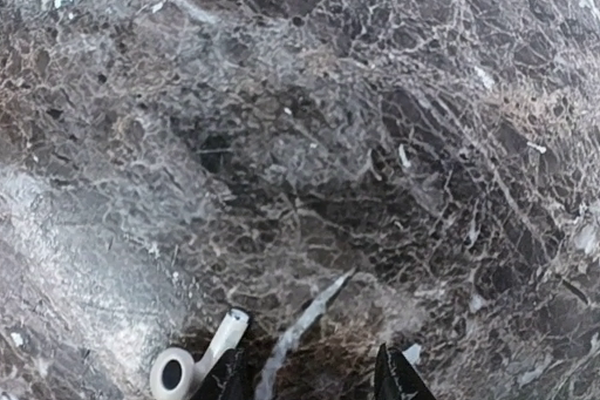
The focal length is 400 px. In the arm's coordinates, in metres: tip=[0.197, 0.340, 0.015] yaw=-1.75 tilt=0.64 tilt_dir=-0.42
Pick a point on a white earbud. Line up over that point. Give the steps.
White earbud: pixel (176, 375)
Going straight down, the gripper lands at: (307, 360)
Gap right in the picture ≈ -0.036 m
Gap up in the picture ≈ -0.003 m
Picture right, in the arm's axes = (cos(yaw), sin(yaw)) = (cos(-1.75), sin(-1.75)) = (-0.178, -0.984)
Picture up, in the arm's axes = (-sin(yaw), cos(yaw)) = (0.984, -0.178)
Move = gap right × picture right + gap up × picture up = -0.036 × (-0.178, -0.984) + (-0.003) × (0.984, -0.178) = (0.003, 0.036) m
New position = tip + move = (0.197, 0.340) + (0.003, 0.036) = (0.200, 0.376) m
Length of the move = √(0.003² + 0.036²) = 0.036 m
Lined up before moving (within 0.02 m)? 0.036 ≥ 0.02, so no
